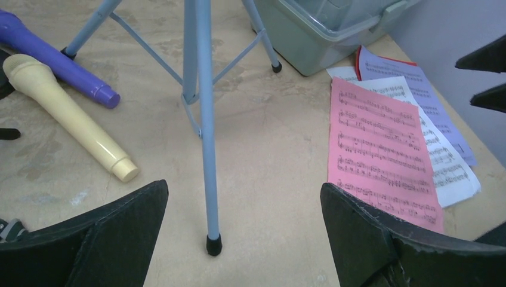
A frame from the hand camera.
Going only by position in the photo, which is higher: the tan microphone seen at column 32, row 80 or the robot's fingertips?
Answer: the tan microphone seen at column 32, row 80
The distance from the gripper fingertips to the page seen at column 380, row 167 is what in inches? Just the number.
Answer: 15.3
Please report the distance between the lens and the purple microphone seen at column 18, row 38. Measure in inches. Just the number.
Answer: 14.6
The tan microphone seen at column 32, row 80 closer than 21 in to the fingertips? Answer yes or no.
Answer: yes
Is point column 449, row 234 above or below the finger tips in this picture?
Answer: below
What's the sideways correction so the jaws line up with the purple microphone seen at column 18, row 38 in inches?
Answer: left 13.3
